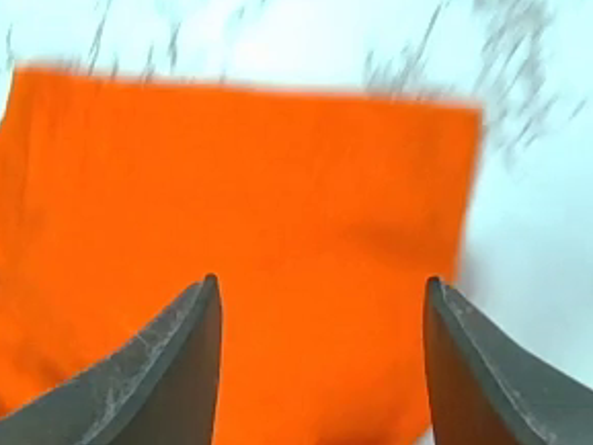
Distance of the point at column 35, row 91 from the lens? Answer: 29.0 cm, roughly.
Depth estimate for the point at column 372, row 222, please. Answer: Approximately 27.3 cm.
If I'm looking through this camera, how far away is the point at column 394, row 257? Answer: The camera is 27.1 cm from the point at column 394, row 257.
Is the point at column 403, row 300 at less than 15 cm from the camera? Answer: No
